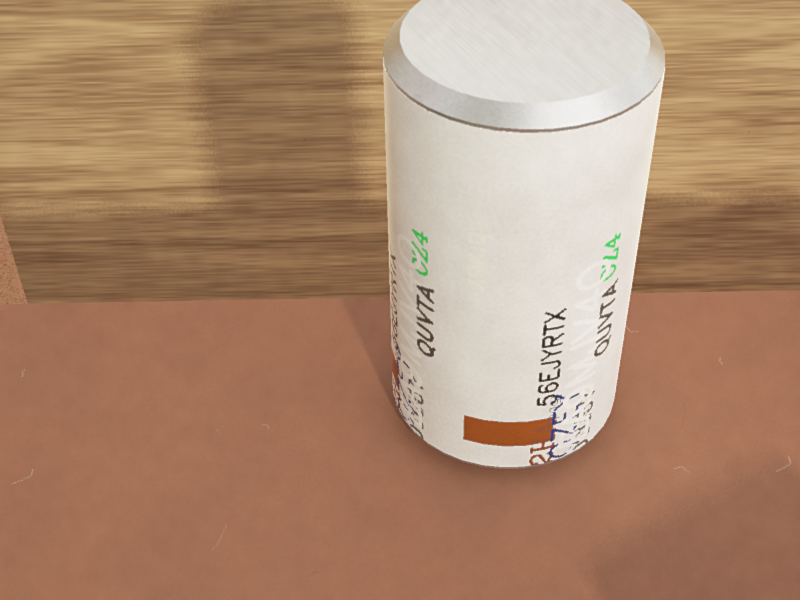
The spot at pixel (156,62) is more remote from the camera than the can near (514,217) by 35.5 centimetres.
The spot at pixel (495,417) appears at a camera distance of 32.0 centimetres.
Weighing the spot at pixel (281,295) against the spot at pixel (434,226) for camera distance, the nearer is the spot at pixel (434,226).
The real-world distance between the can near (514,217) and the spot at pixel (156,62) is approximately 40.1 centimetres.
Relative to the camera, the spot at pixel (567,148) sits at a depth of 26.2 centimetres.
When the spot at pixel (159,575) and the spot at pixel (218,343) are compared by distance to the camera, the closer is the spot at pixel (159,575).
